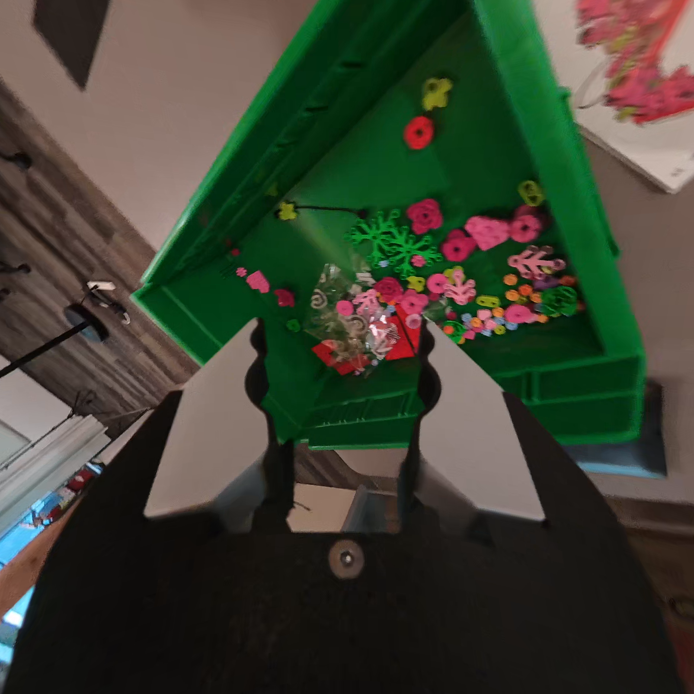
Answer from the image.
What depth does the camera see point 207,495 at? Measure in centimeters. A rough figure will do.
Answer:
6 cm
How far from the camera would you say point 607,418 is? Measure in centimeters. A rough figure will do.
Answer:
16 cm
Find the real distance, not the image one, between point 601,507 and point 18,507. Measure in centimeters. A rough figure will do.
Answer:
633 cm
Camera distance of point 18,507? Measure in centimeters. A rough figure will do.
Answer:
397 cm
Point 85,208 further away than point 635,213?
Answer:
Yes
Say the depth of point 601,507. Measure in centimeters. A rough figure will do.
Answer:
6 cm
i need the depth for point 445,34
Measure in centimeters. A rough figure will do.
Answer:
15 cm
